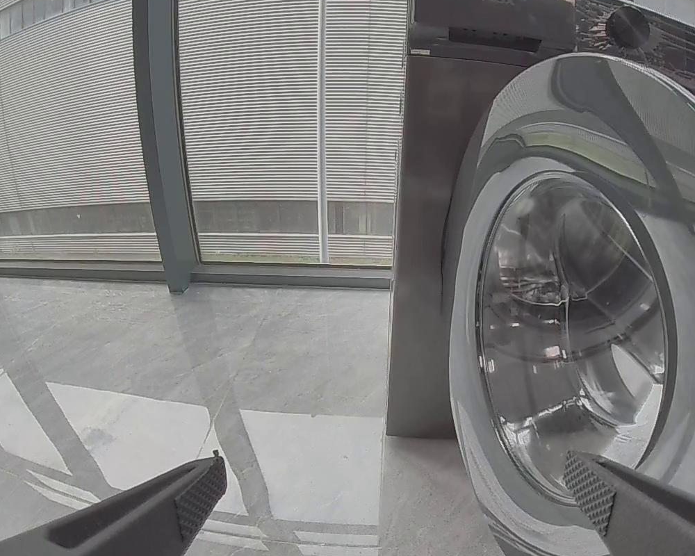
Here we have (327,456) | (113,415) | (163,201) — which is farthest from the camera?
(163,201)

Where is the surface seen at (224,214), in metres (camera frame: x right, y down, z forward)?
(-0.477, -0.245, 1.370)

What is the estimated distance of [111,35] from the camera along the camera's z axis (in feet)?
3.432

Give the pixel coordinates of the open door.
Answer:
[693, 204]

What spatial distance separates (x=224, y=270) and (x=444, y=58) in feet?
3.950

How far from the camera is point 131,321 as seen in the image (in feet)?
3.821

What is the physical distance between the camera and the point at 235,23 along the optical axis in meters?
1.051

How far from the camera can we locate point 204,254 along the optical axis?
1.459 meters

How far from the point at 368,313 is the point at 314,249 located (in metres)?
0.361

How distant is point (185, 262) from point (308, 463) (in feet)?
3.193

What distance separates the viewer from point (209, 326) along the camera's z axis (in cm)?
114.6

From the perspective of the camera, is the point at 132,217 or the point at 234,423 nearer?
the point at 234,423

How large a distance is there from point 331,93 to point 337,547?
1238mm

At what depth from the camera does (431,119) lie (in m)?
0.447

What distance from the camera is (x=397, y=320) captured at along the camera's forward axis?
0.596 metres

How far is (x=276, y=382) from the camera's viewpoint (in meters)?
0.919

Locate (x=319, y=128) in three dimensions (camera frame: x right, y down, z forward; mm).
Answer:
(-103, -512, 1195)
